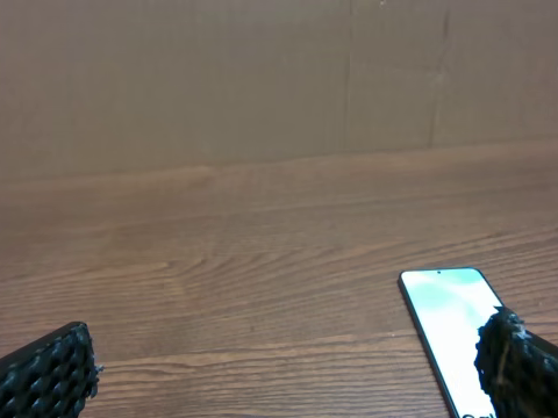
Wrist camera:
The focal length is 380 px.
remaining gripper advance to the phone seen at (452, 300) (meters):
0.18
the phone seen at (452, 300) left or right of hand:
right
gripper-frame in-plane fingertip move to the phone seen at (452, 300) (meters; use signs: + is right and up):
[0.15, -0.14]
